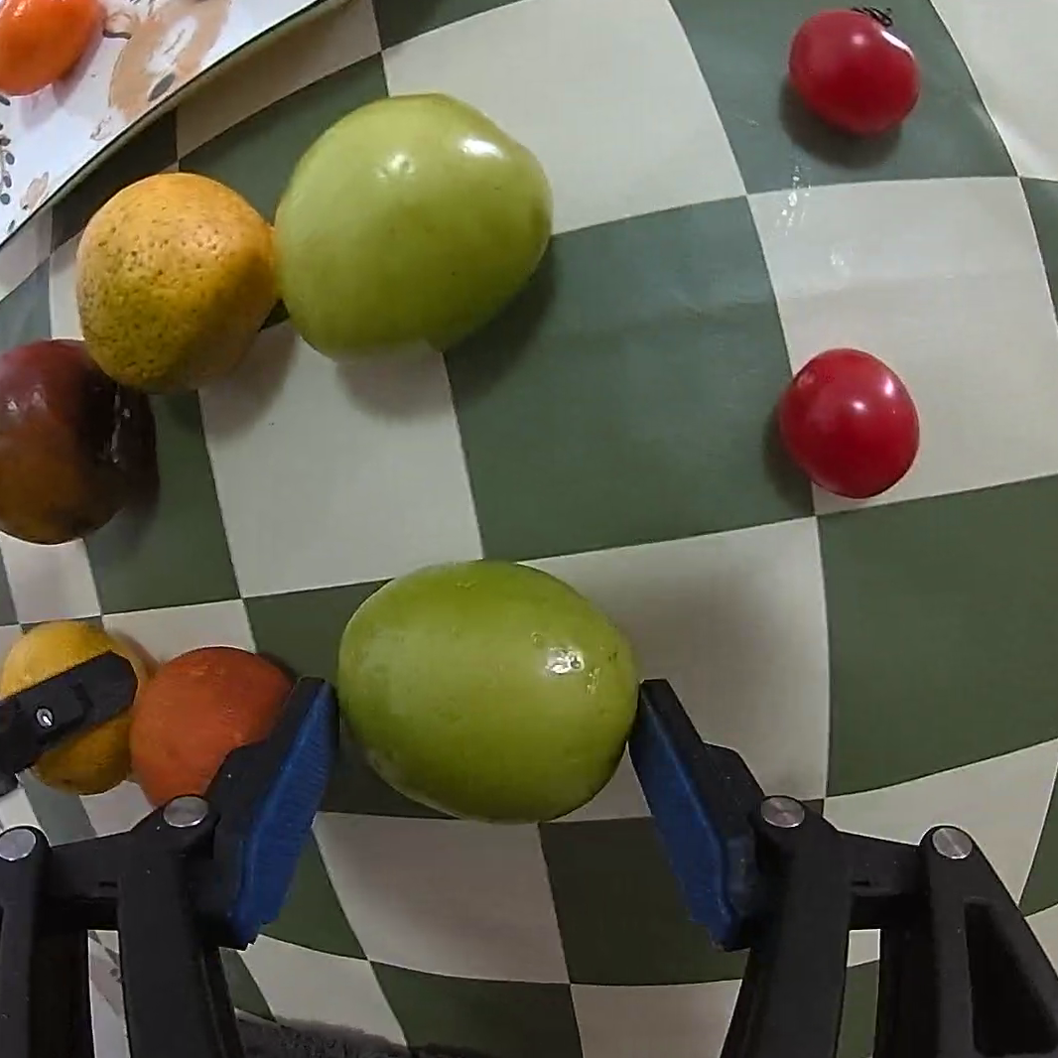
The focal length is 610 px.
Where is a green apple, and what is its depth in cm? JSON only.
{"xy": [487, 690], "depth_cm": 9.4}
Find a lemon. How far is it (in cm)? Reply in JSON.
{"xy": [174, 259], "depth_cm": 11.1}
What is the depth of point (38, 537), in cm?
15.4
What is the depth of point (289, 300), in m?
0.113
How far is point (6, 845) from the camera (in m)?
0.056
